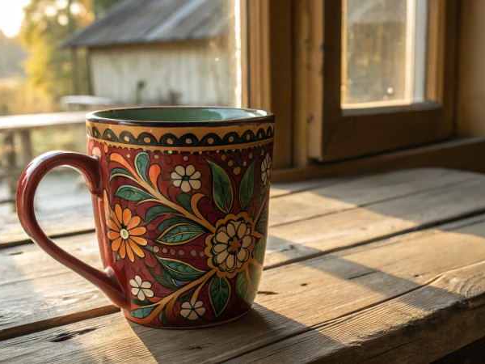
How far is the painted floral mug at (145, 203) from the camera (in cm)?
38.4
